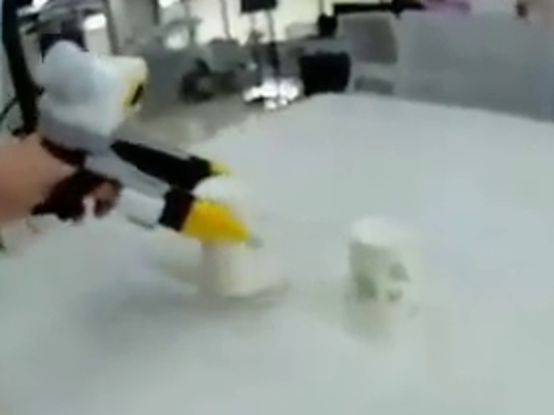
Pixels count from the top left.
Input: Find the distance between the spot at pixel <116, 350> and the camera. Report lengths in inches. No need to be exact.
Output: 13 inches
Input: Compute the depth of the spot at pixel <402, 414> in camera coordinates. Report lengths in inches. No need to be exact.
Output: 10 inches
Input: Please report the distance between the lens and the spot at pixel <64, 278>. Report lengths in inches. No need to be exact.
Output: 18 inches
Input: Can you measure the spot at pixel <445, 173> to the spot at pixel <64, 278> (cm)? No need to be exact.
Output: 55 centimetres
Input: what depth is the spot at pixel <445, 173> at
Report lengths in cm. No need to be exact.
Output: 60 centimetres
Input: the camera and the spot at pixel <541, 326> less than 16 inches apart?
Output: yep
